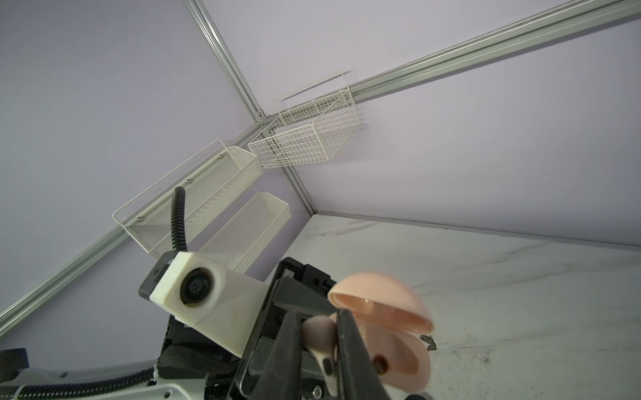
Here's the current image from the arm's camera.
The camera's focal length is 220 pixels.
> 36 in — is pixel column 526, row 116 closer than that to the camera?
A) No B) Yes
B)
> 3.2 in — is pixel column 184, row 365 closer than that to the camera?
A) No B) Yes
A)
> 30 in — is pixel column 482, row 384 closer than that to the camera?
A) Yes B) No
A)
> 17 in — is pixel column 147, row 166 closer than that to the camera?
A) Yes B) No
B)
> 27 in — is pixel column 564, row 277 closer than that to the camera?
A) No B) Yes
B)
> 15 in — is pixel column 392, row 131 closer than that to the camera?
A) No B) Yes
A)
